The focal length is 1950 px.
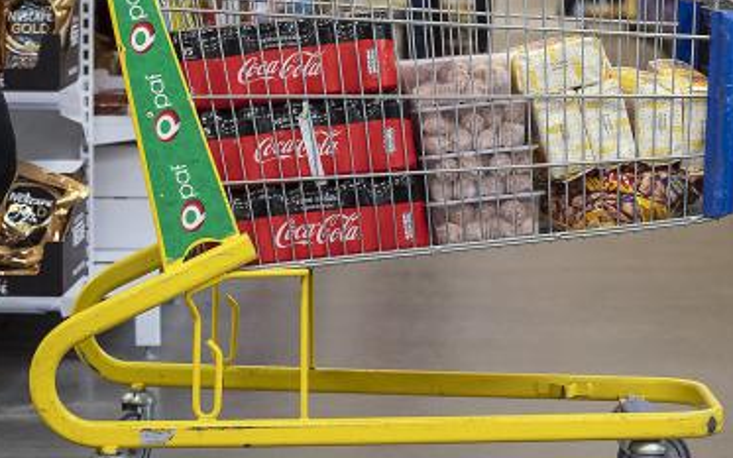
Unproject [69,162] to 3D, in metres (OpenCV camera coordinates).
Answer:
(-0.65, -0.15, 4.32)

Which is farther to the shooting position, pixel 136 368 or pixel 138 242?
pixel 138 242

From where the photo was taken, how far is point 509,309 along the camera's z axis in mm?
5089

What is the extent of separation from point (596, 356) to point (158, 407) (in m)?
1.24

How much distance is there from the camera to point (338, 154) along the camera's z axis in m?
2.97

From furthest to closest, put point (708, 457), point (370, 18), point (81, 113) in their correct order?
point (81, 113)
point (708, 457)
point (370, 18)

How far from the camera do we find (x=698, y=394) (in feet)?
10.3

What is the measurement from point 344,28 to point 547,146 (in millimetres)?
365

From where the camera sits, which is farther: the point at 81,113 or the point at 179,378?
the point at 81,113

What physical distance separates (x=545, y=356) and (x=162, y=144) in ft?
5.91

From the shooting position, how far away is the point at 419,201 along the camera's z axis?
3026 millimetres

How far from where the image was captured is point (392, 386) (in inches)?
127

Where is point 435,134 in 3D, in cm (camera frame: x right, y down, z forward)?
(11, -15, 302)

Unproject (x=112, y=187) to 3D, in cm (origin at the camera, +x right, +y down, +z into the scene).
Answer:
(-61, -10, 473)

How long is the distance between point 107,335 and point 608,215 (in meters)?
1.91

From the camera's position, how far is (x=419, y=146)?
3.02 meters

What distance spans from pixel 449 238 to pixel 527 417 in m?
0.31

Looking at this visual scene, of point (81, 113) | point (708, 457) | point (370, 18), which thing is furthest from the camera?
point (81, 113)

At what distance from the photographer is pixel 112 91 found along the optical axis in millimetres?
4704

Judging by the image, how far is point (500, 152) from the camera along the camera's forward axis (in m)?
3.02

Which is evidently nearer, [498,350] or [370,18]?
[370,18]

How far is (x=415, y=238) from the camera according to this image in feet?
9.91

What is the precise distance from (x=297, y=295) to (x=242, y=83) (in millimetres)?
2315
